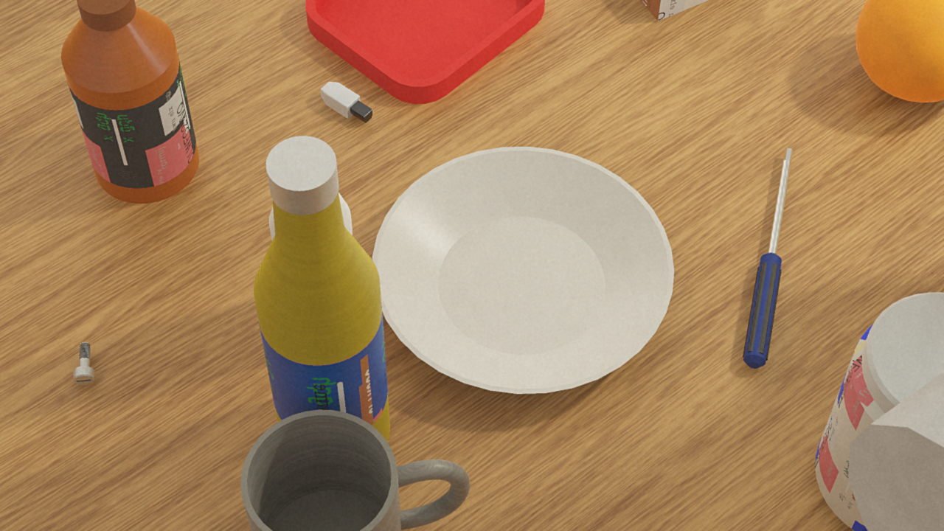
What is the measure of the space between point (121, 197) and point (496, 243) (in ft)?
0.74

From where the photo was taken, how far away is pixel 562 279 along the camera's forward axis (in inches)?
36.38

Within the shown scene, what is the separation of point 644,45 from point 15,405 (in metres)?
0.45

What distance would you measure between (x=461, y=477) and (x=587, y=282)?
7.11 inches

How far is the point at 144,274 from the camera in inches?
36.56

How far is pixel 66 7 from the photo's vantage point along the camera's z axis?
3.449ft

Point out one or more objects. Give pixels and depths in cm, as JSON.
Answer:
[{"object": "screwdriver", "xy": [767, 282], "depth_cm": 91.3}, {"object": "mug", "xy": [338, 479], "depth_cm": 83.4}]

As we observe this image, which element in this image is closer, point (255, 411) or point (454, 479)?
point (454, 479)

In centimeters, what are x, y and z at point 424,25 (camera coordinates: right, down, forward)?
(-3.1, -15.6, 104.0)

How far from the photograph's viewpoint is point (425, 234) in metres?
0.93

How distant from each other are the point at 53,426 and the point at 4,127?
221 mm

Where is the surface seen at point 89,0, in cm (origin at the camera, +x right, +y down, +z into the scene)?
(-20.5, -14.2, 85.6)

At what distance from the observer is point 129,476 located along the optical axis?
85.3 cm

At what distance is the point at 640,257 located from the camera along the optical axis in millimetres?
919

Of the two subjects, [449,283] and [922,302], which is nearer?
[922,302]

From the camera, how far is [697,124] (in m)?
1.00

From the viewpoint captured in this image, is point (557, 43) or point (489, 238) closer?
point (489, 238)

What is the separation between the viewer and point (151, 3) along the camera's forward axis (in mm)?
1054
